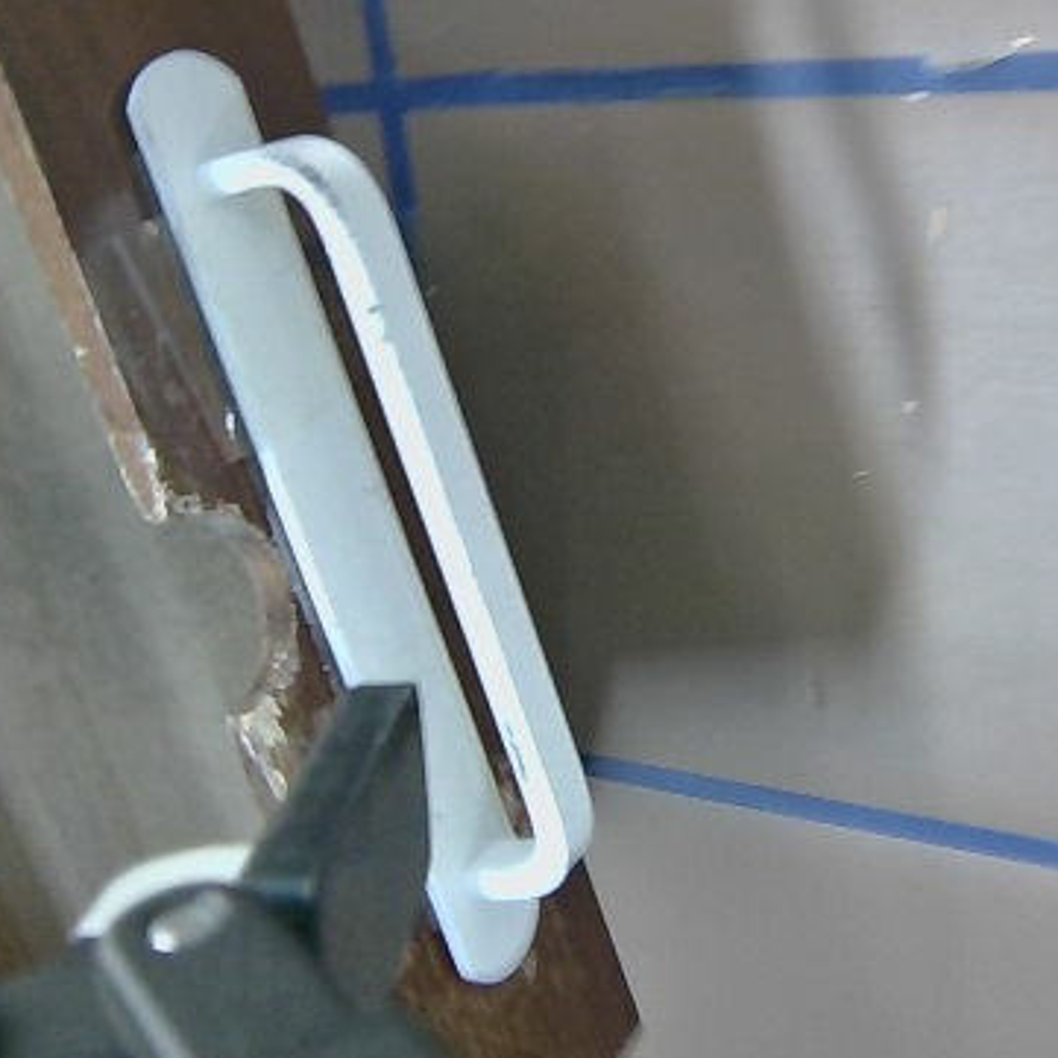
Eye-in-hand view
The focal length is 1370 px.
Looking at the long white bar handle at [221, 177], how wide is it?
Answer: 4.0 cm
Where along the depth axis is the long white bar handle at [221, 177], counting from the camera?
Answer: 25.5 cm
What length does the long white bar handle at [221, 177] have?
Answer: 18.0 cm
